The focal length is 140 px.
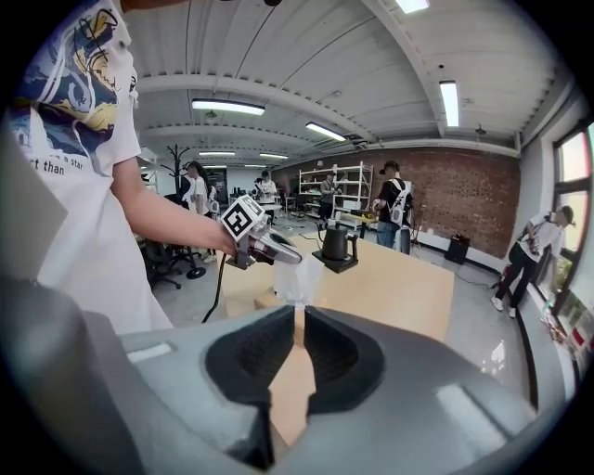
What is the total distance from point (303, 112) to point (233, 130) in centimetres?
196.6

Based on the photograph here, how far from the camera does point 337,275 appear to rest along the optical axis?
0.595 metres

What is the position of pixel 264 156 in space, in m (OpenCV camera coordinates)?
(-1.319, -3.197, 4.969)

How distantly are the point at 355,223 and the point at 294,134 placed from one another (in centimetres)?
329.4

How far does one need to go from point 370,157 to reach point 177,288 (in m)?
5.285

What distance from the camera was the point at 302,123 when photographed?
3036mm

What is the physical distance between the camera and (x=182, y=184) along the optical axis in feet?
4.446

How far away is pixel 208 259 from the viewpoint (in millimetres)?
2060

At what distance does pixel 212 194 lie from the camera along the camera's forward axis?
6.092 feet

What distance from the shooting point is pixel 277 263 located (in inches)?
12.87

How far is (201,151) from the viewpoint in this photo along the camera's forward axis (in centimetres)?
372.4

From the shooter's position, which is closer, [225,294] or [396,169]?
[225,294]

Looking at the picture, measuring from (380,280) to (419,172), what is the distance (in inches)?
149.89

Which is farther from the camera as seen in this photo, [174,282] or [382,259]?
[174,282]

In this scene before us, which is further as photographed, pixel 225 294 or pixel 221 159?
pixel 221 159

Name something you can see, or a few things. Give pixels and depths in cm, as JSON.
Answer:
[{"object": "tissue", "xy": [299, 279], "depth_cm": 28.8}, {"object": "box", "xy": [266, 301], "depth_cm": 33.0}]

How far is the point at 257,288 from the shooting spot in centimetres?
50.0

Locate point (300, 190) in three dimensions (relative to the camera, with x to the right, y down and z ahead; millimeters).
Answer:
(105, -1955, 5635)
